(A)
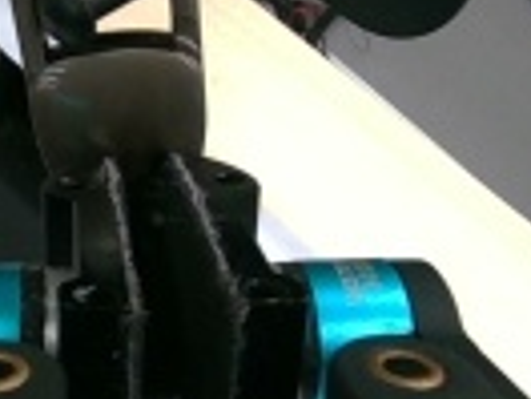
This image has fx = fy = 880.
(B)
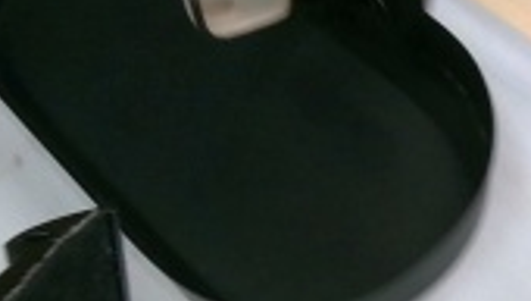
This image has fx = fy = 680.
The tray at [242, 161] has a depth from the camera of 12.0 inches.
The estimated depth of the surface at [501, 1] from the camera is 13.6 inches.
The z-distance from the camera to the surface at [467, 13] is 12.7 inches.
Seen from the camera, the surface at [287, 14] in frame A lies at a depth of 48.8 inches.
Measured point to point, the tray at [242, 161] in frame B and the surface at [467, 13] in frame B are 5.1 inches apart.
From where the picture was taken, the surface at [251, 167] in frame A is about 13.5 inches away.
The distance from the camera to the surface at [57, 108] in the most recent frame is 13.8 inches.
